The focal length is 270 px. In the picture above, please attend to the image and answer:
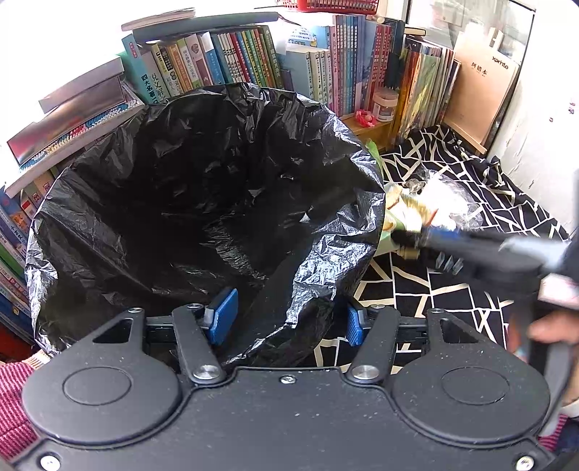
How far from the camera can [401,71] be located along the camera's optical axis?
493 mm

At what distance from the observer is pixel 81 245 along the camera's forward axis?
0.188 meters

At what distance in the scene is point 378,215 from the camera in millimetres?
146

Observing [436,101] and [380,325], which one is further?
[436,101]

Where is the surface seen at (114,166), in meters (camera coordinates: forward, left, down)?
(0.237, 0.172, -0.066)

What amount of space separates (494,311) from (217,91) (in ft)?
1.714

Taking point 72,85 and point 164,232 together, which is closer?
point 72,85

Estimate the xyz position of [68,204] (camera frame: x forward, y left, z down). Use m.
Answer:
(0.192, 0.194, -0.024)

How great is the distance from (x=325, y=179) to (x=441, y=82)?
1.874ft

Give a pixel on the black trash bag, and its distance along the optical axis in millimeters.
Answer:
[202, 188], 336 millimeters

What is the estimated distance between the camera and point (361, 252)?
0.138 meters

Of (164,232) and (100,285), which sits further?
(164,232)

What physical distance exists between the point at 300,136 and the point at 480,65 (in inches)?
23.19

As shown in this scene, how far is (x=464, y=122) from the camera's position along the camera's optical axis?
0.583m

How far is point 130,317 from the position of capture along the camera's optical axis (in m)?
0.085

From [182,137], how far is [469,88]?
68.7 cm

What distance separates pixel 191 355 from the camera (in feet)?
0.223

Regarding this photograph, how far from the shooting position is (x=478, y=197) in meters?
0.524
